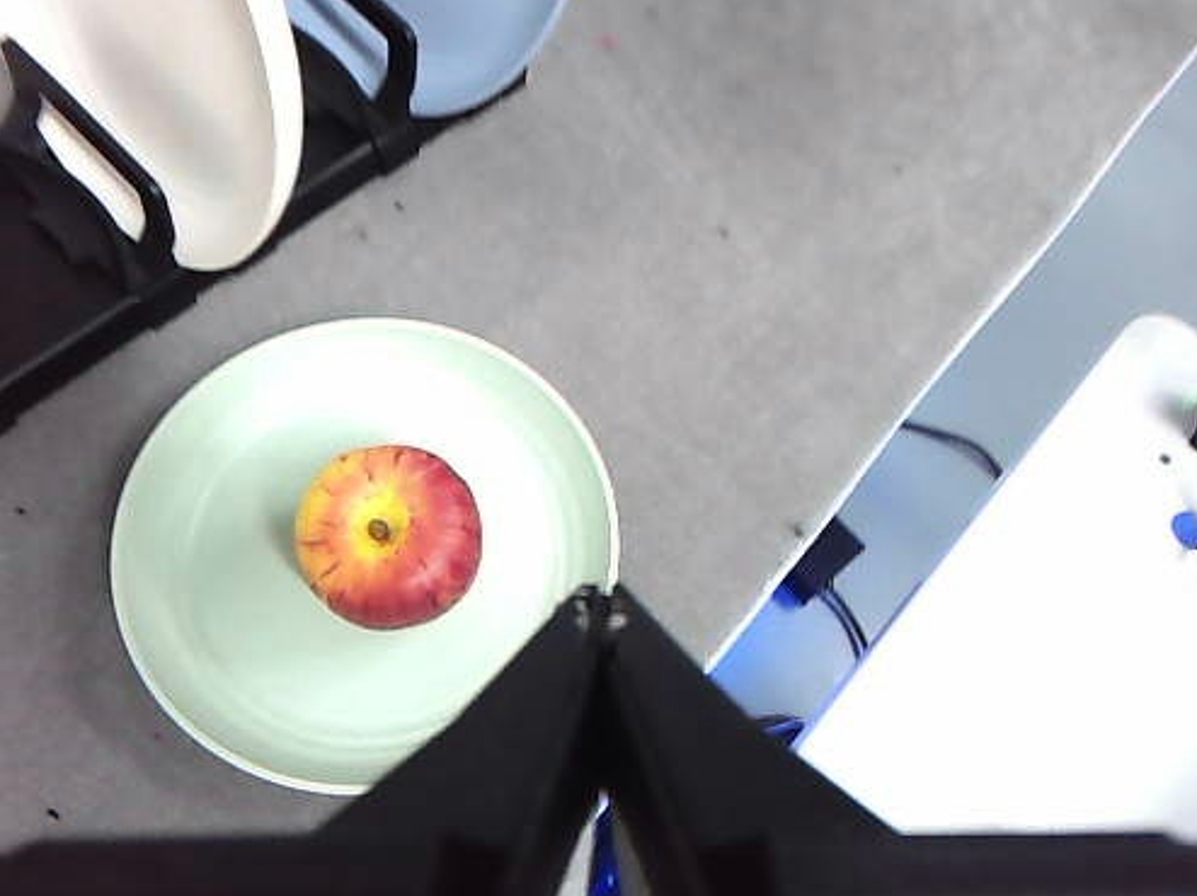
Is the apple too wide to be grasped by fingers that can open only to 30 mm? Yes
From what you can see on screen, is the apple up or down from the plate near (x=308, y=701)? Up
To place the apple at the horizontal centre of the image, should we move it left or right? Right
Should the plate near (x=308, y=701) be slid right or left to be centred horizontally, assuming the camera doesn't move? Right
